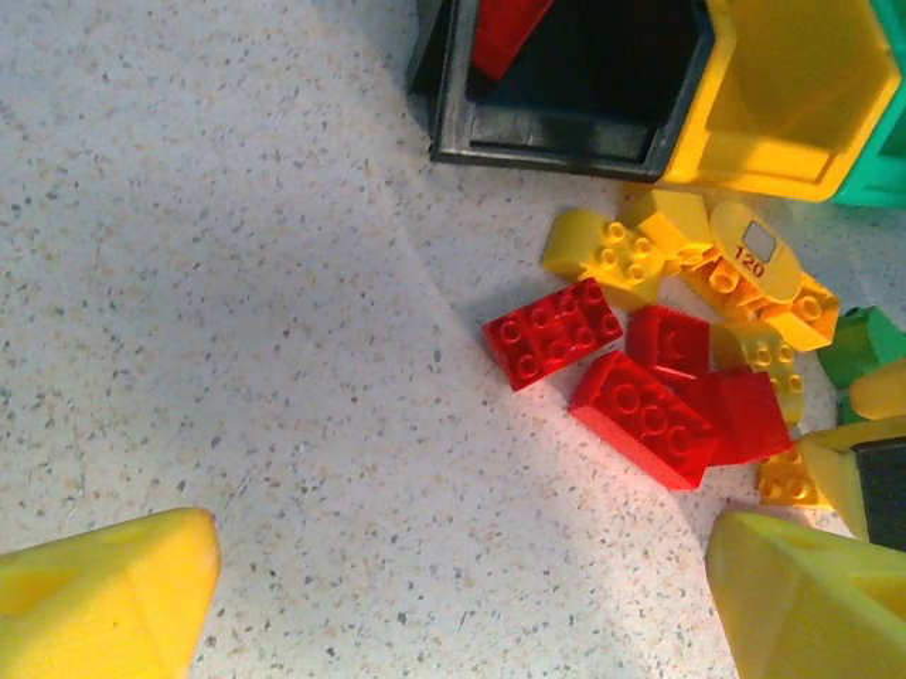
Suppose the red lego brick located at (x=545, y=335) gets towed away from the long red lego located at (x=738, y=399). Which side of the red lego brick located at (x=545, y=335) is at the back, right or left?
right
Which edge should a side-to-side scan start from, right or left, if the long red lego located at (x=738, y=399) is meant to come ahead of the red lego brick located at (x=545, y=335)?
right
